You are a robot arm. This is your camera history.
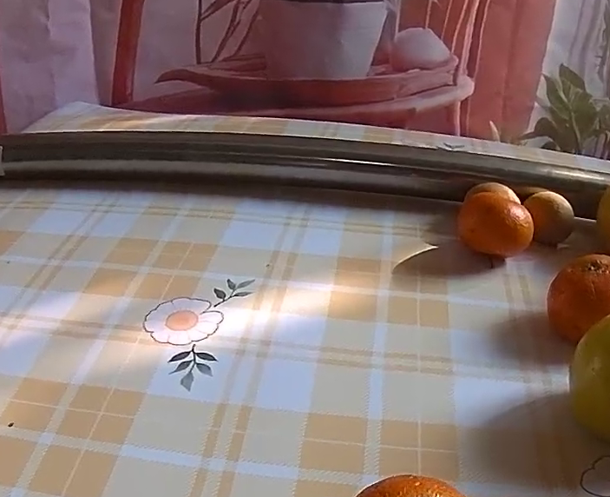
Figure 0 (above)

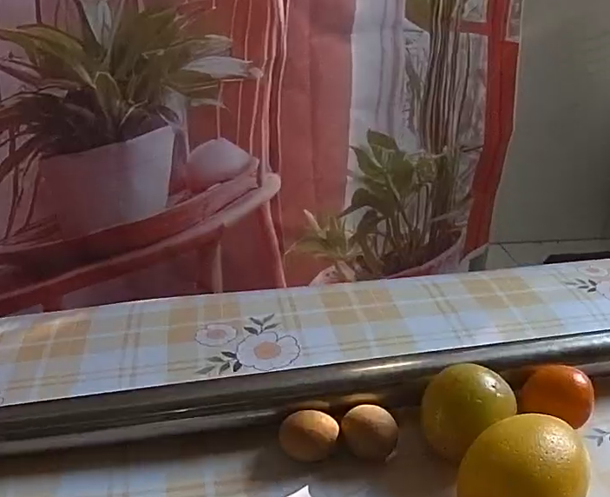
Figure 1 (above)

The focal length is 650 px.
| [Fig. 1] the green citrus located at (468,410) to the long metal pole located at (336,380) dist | 70 mm. |
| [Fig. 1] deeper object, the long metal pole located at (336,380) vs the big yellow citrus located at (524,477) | The long metal pole. |
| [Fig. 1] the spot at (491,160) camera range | 1048 mm. |
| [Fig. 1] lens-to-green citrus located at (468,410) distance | 284 mm. |
